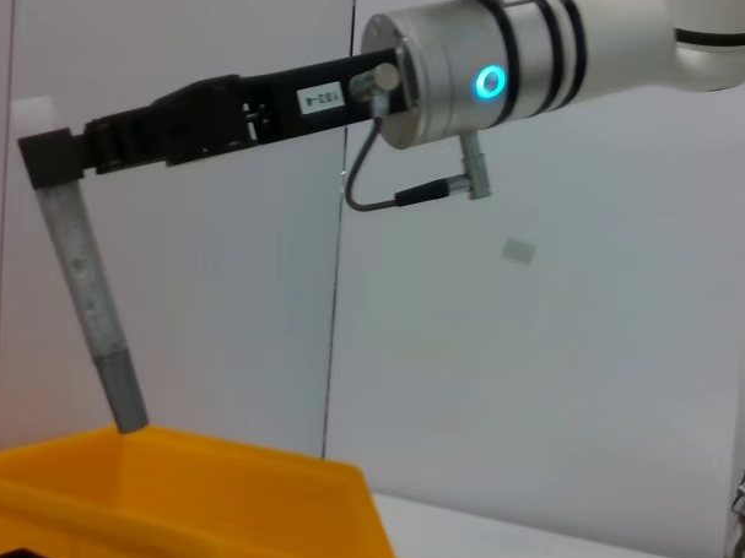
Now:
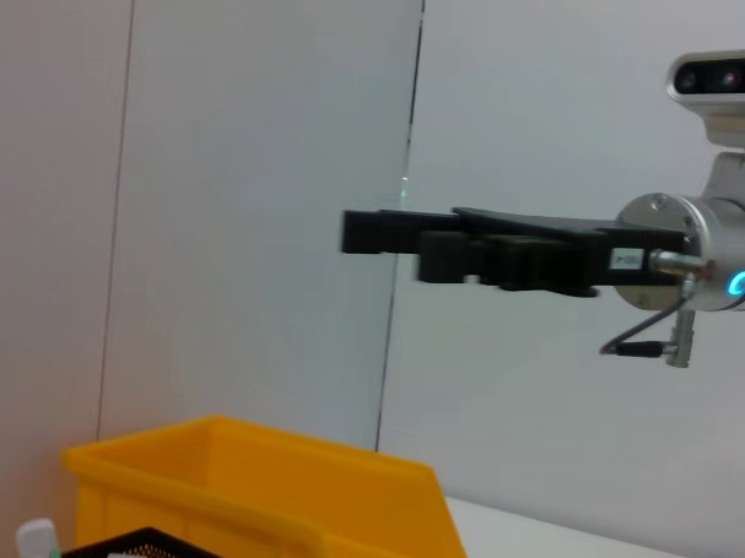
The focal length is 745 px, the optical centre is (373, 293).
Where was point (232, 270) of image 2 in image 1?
[146, 265]
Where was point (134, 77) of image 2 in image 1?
[17, 54]
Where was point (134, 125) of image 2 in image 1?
[19, 106]
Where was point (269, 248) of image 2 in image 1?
[189, 241]
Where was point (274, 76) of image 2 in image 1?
[186, 56]
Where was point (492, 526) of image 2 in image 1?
[442, 528]
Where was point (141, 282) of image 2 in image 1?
[35, 279]
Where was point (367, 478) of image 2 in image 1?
[290, 483]
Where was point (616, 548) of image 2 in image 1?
[570, 545]
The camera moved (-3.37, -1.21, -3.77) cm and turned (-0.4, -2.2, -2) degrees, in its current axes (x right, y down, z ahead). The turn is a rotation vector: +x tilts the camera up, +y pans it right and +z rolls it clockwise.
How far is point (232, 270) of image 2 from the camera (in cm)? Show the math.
In image 1: (146, 265)
Lens distortion: small
Corrected for the turn = (146, 265) rotated by (0.4, 2.2, 2) degrees = (178, 253)
Parallax in x = 178 - 232 = -54 px
Pixels from centre = 178 - 373 = -195 px
Depth = (focal length * move right - pixels from centre * move ahead) / parallax = (745 * (-3.37) - (-195) * (-3.77)) / (-54) = (-2510.65 - 735.15) / (-54) = -3245.8 / (-54) = 60.1 cm
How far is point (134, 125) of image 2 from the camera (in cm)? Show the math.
In image 1: (19, 106)
Lens distortion: small
Corrected for the turn = (19, 106) rotated by (0.4, 2.2, 2) degrees = (60, 92)
Parallax in x = 60 - 134 = -74 px
Pixels from centre = 60 - 373 = -313 px
Depth = (focal length * move right - pixels from centre * move ahead) / parallax = (745 * (-3.37) - (-313) * (-3.77)) / (-74) = (-2510.65 - 1180.01) / (-74) = -3690.66 / (-74) = 49.9 cm
